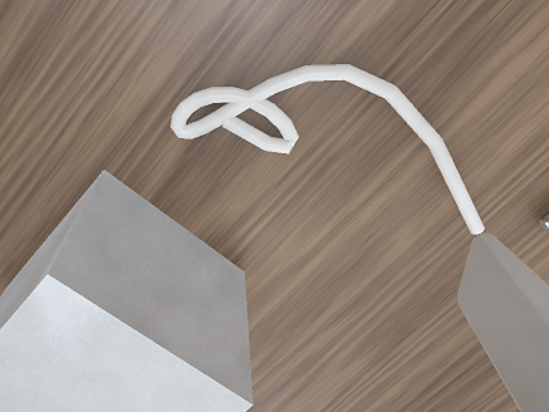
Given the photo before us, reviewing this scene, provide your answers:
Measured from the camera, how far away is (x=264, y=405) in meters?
0.218

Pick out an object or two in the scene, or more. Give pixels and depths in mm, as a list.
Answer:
- cube (103, 357): 125 mm

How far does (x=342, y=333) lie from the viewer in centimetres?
20.5

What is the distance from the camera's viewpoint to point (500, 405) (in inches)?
8.99

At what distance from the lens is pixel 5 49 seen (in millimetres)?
148

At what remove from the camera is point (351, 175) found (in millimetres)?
176

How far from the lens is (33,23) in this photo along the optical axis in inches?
5.74

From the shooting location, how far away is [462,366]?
0.712 feet

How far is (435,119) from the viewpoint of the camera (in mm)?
170
